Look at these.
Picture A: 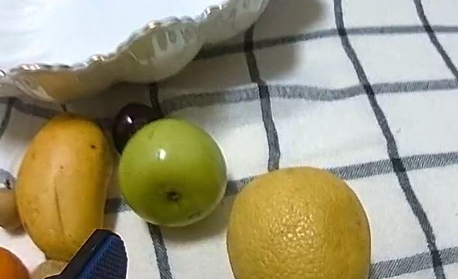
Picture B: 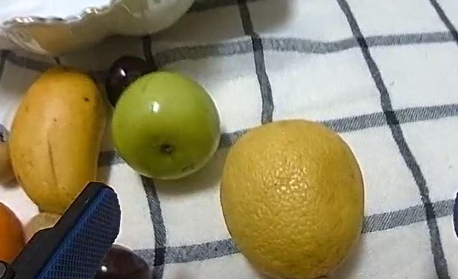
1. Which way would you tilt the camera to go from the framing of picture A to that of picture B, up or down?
down
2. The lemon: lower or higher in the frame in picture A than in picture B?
lower
